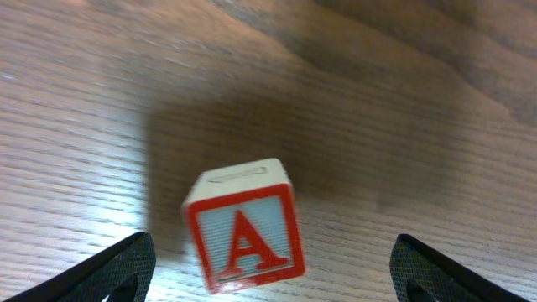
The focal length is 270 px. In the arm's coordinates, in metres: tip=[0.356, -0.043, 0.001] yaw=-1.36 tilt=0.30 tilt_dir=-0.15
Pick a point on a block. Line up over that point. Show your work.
Block: pixel (239, 202)
Where the gripper would land: (267, 247)
Gap right in the image ~ -0.009 m
Gap up in the image ~ 0.023 m
Image right, in the arm's axes = (cos(yaw), sin(yaw)) = (cos(-1.36), sin(-1.36)) = (0.209, -0.978)
Image up, in the arm's axes = (-sin(yaw), cos(yaw)) = (0.978, 0.209)
Move = gap right * image right + gap up * image up = -0.009 * (0.209, -0.978) + 0.023 * (0.978, 0.209) = (0.021, 0.014) m
Target = tip + move = (0.356, -0.043) + (0.021, 0.014) = (0.377, -0.029) m
Length of the move = sqrt(0.021**2 + 0.014**2) = 0.025 m
Lined up before moving (within 0.02 m)? 0.025 >= 0.02, so no
